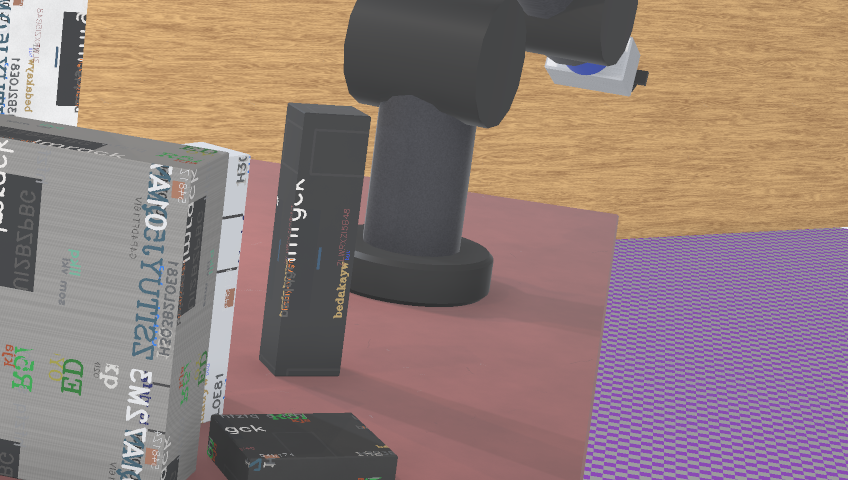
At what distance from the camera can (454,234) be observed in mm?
1542

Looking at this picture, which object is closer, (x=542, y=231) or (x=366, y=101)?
(x=366, y=101)

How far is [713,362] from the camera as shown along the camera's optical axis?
3968 millimetres

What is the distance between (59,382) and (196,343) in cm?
7.8

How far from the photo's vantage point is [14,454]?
1046 millimetres

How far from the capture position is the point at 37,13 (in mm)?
1093

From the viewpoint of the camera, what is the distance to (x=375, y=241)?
1539 millimetres

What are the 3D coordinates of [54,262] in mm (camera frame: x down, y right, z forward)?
(12, -199, 1018)

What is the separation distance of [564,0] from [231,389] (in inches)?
23.12

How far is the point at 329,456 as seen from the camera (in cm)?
107.3

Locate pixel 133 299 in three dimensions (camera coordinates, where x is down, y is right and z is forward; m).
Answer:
(0.032, -0.155, 1.012)

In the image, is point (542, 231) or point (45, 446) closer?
point (45, 446)

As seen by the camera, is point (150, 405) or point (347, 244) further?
point (347, 244)

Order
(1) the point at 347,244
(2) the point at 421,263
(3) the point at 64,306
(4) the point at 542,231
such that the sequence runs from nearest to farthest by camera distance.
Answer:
(3) the point at 64,306 < (1) the point at 347,244 < (2) the point at 421,263 < (4) the point at 542,231

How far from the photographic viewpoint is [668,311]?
14.238ft

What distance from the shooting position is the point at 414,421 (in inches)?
48.54

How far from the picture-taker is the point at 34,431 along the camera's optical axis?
104.0 cm

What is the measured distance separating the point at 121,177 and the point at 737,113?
169.73 inches

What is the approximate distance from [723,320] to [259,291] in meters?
2.947

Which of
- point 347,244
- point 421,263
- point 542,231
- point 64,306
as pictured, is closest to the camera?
point 64,306

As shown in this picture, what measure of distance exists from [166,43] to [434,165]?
102.72 inches

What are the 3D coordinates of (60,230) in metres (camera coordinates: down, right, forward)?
(-0.005, -0.195, 1.013)

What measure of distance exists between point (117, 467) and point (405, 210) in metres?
0.532
